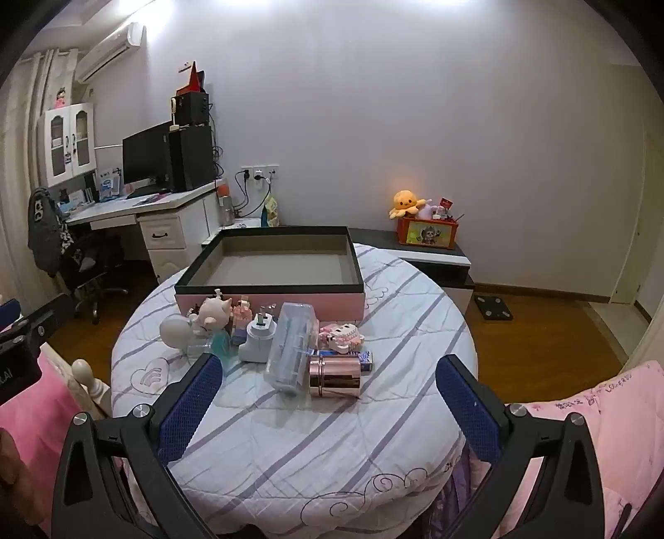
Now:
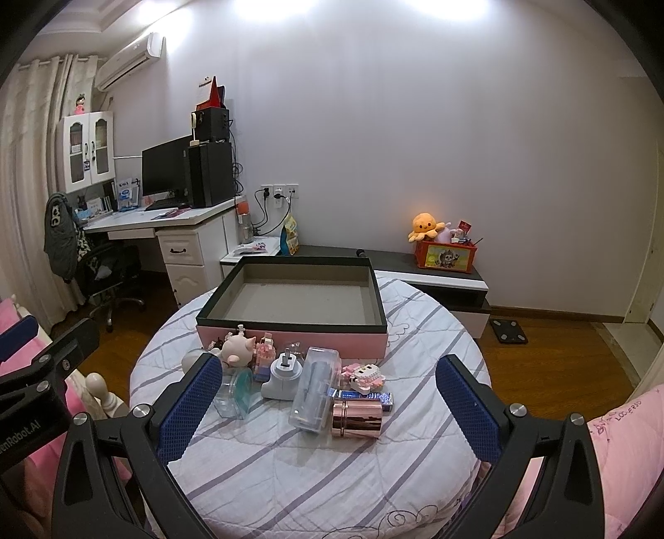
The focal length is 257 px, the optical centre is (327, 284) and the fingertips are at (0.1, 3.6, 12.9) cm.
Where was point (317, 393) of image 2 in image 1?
[293, 347]
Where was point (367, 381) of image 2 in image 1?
[345, 340]
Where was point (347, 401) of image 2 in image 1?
[324, 358]
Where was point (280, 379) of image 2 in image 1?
[256, 338]
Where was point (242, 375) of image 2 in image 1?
[219, 337]
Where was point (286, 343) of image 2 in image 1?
[263, 305]
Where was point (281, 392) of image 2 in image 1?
[258, 353]
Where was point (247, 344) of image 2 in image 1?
[224, 306]
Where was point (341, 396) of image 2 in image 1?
[319, 355]
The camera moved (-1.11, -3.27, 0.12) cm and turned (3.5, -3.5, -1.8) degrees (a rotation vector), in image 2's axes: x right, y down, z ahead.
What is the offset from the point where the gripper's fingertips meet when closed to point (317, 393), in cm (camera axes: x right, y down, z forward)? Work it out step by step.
In image 1: (293, 347)
Lens distortion: too large to triangulate
Estimated depth ≈ 24.8 cm
Right of the camera ≈ -1.0 cm
Down from the camera ≈ 11.3 cm
From the fingertips = (right, down, depth) − fingertips = (-1.0, 11.3, 24.8) − (0.1, 3.6, 12.9) = (-1.1, 7.7, 11.9) cm
If I closed now, would that point be between the fingertips? no
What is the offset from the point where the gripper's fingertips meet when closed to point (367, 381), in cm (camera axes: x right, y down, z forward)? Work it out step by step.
In image 1: (345, 340)
Lens distortion: too large to triangulate
Estimated depth ≈ 29.3 cm
Right of the camera ≈ 4.8 cm
Down from the camera ≈ 11.8 cm
From the fingertips = (right, down, depth) − fingertips = (4.8, 11.8, 29.3) − (0.1, 3.6, 12.9) = (4.7, 8.2, 16.4) cm
If I closed now, would that point be between the fingertips? no
